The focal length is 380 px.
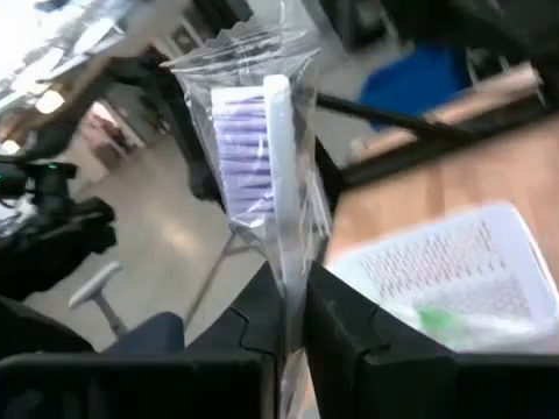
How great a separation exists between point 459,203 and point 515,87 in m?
0.250

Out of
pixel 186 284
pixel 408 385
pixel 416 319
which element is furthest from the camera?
pixel 186 284

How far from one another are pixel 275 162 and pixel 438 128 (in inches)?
23.31

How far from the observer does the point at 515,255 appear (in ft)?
1.301

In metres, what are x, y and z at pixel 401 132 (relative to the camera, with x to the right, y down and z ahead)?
(0.231, -0.148, 0.739)

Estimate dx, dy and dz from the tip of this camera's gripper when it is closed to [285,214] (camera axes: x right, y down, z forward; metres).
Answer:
(-0.001, -0.018, -0.026)

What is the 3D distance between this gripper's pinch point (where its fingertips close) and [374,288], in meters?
0.387

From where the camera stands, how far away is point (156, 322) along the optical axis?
4.479 feet

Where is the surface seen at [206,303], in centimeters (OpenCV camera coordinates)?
(-44.5, 56.9, 225.2)

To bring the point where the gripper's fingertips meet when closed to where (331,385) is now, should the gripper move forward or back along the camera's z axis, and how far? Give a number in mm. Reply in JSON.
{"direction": "back", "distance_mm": 36}

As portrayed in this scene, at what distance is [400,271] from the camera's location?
452 mm

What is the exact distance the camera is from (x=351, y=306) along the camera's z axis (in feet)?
0.249

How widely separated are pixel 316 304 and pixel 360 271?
0.394 meters

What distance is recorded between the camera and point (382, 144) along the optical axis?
2.460ft

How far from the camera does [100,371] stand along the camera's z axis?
33 mm

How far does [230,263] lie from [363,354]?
2.470 metres

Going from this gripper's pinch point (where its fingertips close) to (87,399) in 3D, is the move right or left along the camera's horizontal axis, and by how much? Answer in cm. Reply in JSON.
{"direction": "left", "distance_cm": 2.0}

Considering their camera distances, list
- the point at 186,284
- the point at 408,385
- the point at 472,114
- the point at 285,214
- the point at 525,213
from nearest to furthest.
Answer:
the point at 408,385 → the point at 285,214 → the point at 525,213 → the point at 472,114 → the point at 186,284

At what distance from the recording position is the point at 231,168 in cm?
8.5

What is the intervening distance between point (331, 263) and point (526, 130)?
0.354 meters

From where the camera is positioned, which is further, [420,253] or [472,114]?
[472,114]

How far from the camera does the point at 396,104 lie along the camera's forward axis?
7.023 feet

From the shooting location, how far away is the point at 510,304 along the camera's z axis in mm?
385

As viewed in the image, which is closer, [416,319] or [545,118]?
[416,319]

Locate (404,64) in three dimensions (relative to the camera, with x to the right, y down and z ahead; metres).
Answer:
(0.745, -0.870, 2.317)

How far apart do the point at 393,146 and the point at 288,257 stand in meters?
0.675
